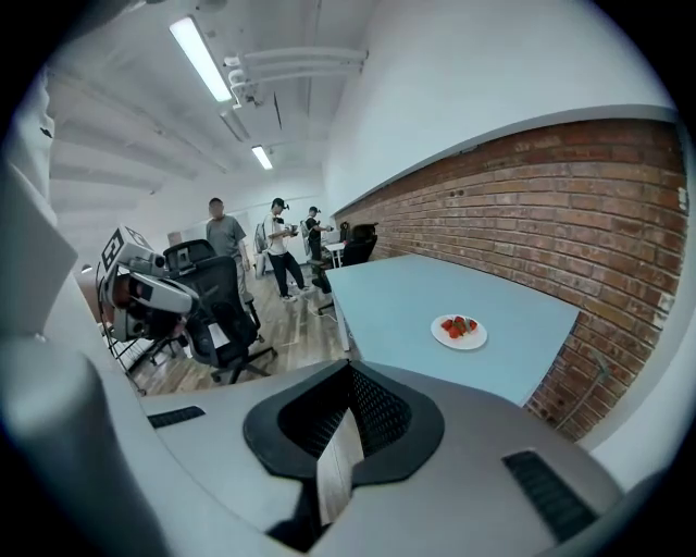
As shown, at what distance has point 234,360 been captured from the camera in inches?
36.29

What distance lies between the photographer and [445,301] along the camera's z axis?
21.79 inches

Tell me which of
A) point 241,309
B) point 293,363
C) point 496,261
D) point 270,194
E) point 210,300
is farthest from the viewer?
point 270,194

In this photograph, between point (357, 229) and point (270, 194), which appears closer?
point (357, 229)

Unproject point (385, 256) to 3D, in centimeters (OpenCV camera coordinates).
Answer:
(44.1, -26.5, 194.0)

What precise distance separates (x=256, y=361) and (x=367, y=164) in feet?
7.585

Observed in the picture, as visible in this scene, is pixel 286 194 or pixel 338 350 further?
pixel 286 194

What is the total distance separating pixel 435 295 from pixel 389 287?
209 millimetres

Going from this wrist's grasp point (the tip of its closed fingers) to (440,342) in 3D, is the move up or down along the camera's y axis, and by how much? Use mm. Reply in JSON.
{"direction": "down", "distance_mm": 108}

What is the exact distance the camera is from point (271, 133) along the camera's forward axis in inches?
90.67

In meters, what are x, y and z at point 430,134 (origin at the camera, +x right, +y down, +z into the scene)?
(0.461, -0.818, 0.697)

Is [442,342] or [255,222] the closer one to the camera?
[442,342]

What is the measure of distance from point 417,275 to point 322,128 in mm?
3417

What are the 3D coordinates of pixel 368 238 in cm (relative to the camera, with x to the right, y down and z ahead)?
(17.9, -36.8, 150.3)

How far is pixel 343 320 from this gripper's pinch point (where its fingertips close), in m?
1.271

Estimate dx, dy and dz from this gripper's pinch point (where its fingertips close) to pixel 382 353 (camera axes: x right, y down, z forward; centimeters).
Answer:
(8.9, 13.2, 27.3)

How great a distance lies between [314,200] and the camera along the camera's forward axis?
4374 millimetres

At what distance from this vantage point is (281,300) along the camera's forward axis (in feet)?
8.884

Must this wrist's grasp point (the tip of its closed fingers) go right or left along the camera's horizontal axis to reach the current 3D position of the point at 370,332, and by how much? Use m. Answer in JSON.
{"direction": "right", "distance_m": 0.070}

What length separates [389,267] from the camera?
107.7cm

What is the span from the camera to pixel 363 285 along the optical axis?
32.42 inches

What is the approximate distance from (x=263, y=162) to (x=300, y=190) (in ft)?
4.407

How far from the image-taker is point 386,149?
1149 millimetres

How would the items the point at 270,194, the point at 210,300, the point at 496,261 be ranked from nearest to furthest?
the point at 496,261 → the point at 210,300 → the point at 270,194

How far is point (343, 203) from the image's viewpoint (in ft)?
9.208

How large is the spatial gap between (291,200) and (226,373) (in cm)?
438.8

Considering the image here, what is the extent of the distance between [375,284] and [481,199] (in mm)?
721
